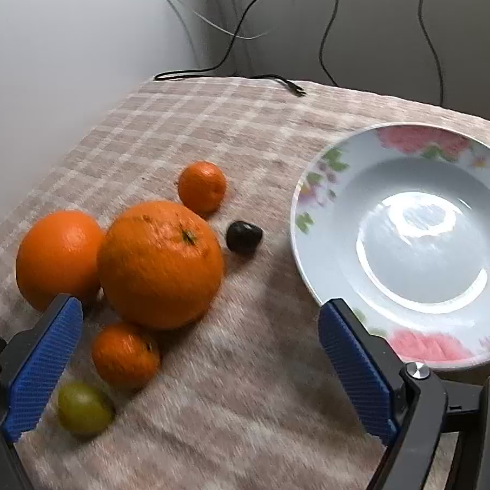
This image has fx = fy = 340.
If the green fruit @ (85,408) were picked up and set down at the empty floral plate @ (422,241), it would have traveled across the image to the right.
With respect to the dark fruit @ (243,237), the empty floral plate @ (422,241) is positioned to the right in the frame.
